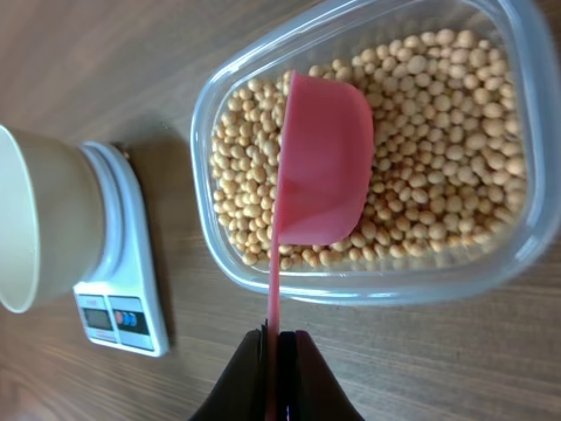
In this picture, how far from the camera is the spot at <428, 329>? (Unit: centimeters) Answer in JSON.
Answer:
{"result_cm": 20.6}
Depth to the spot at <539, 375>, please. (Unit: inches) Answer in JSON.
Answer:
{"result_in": 6.9}
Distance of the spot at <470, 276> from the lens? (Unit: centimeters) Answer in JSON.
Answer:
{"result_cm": 12.6}
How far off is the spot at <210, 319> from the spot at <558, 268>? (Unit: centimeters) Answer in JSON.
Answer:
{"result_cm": 25.0}
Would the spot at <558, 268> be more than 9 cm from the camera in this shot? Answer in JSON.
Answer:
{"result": true}
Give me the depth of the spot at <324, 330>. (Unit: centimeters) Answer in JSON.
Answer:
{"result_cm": 25.0}
